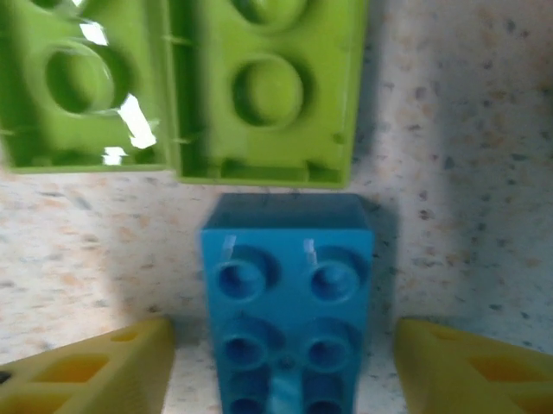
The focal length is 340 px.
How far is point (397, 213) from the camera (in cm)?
7.8
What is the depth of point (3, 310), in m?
0.09
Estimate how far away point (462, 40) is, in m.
0.06
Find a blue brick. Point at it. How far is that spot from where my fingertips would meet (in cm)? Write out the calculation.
Where the fingertips would meet: pixel (282, 335), depth ≈ 9.3 cm
Blue brick: pixel (287, 258), depth ≈ 6.2 cm
Forward = object depth - fingertip depth = 6.2 - 9.3 = -3.1 cm
Right of the fingertips ≈ 0.0 cm
Down from the fingertips ≈ -2.6 cm
Total distance = sqrt(forward^2 + right^2 + down^2) = sqrt((-3.1)^2 + 0.0^2 + (-2.6)^2) = 4.0 cm
